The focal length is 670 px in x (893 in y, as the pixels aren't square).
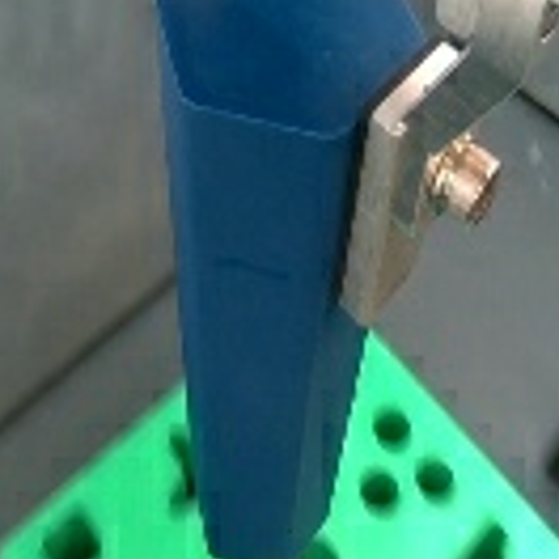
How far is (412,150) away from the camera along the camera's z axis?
0.381ft

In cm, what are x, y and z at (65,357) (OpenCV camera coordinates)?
(-14.6, 4.0, 44.4)

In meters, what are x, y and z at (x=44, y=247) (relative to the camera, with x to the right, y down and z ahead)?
(-0.158, -0.016, 0.438)

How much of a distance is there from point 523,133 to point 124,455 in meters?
0.42

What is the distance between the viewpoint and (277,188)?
0.404 ft

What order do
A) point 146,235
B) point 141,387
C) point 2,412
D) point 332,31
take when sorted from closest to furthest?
point 332,31 < point 2,412 < point 141,387 < point 146,235

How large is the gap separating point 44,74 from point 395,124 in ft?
1.24

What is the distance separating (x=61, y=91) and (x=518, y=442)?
353 millimetres

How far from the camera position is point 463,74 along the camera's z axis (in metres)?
0.11

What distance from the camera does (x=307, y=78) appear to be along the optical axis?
12.3 cm

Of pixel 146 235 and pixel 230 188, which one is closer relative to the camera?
pixel 230 188

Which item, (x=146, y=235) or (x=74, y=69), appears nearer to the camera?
(x=74, y=69)

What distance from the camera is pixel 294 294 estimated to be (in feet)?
0.45

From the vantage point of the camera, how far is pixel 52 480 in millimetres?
410

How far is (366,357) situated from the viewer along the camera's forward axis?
0.41 metres

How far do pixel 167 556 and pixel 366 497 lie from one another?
12.0 cm

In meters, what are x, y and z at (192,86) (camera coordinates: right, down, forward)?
(-0.016, -0.026, 0.120)

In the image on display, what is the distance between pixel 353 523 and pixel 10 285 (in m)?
0.25

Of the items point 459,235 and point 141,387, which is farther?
point 459,235

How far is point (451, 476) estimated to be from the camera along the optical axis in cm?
37.5

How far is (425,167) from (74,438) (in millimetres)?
359

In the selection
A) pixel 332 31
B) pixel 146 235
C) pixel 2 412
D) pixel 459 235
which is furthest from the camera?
pixel 459 235

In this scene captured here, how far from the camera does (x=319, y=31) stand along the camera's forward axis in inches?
5.14
